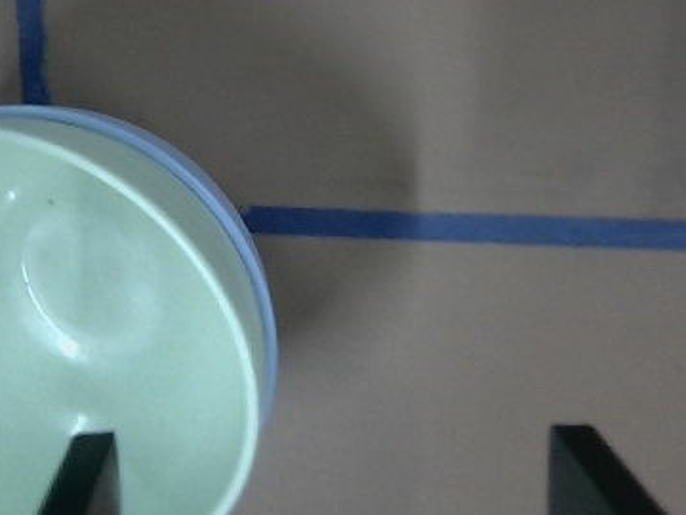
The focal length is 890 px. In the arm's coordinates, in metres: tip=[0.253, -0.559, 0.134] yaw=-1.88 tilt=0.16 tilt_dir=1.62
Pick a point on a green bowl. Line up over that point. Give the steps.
Green bowl: at (18, 287)
Spot straight below the gripper: (362, 248)
Gap right in the picture: about -0.114 m
Gap up in the picture: about -0.009 m
Picture right, in the arm's axes = (cos(yaw), sin(yaw)) = (cos(-1.88), sin(-1.88)) = (-0.304, -0.953)
Picture up, in the arm's axes = (-sin(yaw), cos(yaw)) = (0.953, -0.304)
Move = gap right * picture right + gap up * picture up = -0.114 * (-0.304, -0.953) + (-0.009) * (0.953, -0.304) = (0.026, 0.111) m
New position = tip + move = (0.253, -0.559) + (0.026, 0.111) = (0.279, -0.448) m
Length of the move = sqrt(0.026^2 + 0.111^2) = 0.114 m
Lined up already (within 0.02 m)? 0.114 >= 0.02, so no
